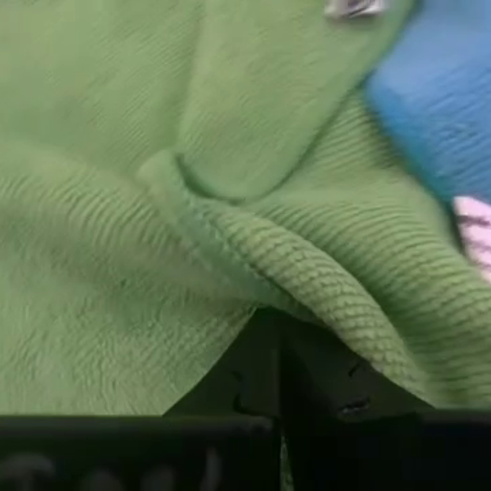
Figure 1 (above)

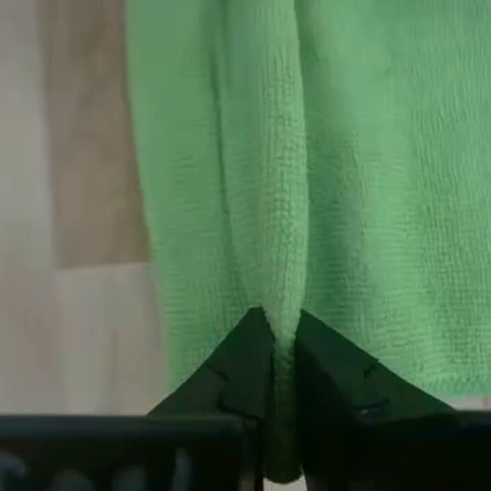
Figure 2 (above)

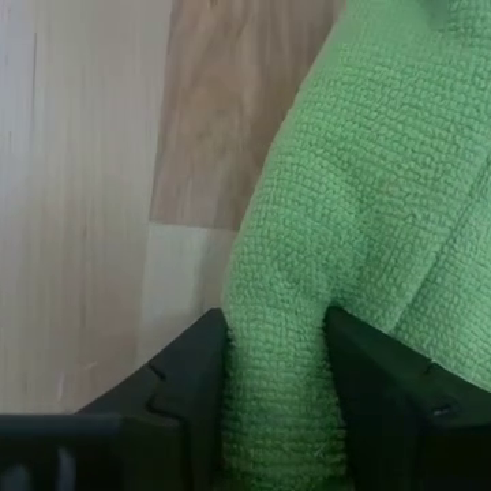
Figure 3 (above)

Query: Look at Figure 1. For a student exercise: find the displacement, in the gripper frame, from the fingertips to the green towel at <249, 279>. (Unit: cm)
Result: left 0.6, up 1.5, back 0.6
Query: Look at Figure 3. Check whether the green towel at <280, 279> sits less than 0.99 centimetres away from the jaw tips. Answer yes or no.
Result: No.
